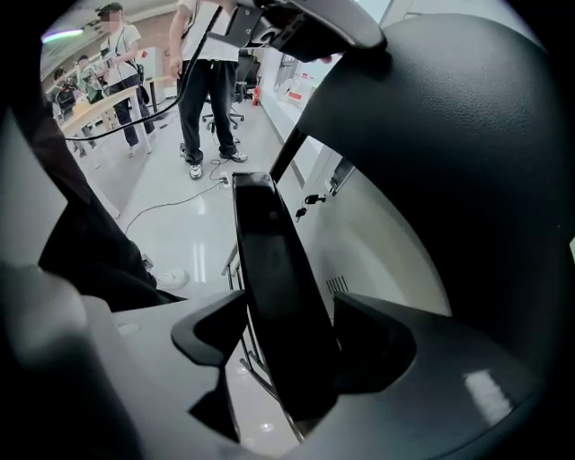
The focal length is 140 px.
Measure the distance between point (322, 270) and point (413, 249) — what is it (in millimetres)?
184

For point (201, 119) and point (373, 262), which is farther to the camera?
point (201, 119)

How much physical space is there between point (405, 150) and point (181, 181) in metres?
1.27

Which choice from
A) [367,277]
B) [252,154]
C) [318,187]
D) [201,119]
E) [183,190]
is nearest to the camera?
[367,277]

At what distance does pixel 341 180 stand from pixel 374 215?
72 mm

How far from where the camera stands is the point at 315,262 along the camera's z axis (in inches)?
11.34

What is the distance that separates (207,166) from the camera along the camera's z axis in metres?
1.01

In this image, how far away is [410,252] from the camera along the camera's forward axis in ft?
0.37

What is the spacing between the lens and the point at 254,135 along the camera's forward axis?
4.834 ft

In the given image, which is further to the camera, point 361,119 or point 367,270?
point 367,270

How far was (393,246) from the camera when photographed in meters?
0.13

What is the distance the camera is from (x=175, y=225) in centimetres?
72.6

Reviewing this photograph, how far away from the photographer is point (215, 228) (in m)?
0.79

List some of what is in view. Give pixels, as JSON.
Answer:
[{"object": "black seat panel", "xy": [275, 288]}]

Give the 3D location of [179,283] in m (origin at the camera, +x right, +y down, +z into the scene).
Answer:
(-0.594, 0.309, 0.577)

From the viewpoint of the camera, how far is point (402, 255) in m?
0.12

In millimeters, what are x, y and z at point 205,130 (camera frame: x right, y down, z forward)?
(-1042, -1178, 1306)

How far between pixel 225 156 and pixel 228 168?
0.446ft
